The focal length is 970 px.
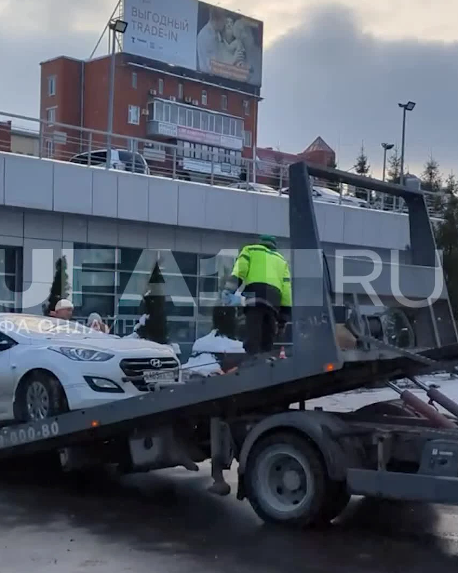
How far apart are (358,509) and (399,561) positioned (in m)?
1.93

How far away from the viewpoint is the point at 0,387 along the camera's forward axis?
982 centimetres

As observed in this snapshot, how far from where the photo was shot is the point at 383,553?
6994mm

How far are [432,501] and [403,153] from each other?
33.2 metres

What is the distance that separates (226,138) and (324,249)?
65.9 metres

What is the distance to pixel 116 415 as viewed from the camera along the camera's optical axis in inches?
324

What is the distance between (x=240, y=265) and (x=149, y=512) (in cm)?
234

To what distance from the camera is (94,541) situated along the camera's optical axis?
724 cm

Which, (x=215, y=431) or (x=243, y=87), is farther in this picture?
(x=243, y=87)

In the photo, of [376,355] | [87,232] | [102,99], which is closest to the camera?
[376,355]

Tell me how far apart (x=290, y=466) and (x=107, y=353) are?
2638mm

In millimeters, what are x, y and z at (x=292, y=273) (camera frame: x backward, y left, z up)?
(-7334, -480, 96)

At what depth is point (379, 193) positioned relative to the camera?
29.5 feet

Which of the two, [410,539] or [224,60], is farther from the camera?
[224,60]

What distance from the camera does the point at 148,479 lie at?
33.3ft

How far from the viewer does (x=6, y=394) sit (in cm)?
978

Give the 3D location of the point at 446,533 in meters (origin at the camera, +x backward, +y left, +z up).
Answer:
(-7.74, -1.73, -1.97)

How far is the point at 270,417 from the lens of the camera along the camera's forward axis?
775 cm

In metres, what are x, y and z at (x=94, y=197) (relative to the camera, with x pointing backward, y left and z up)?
(-22.59, 3.14, 2.08)

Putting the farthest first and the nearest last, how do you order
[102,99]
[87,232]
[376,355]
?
[102,99]
[87,232]
[376,355]

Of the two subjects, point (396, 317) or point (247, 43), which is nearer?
point (396, 317)

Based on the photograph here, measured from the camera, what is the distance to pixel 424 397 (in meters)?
8.94

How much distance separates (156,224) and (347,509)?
16.2 meters
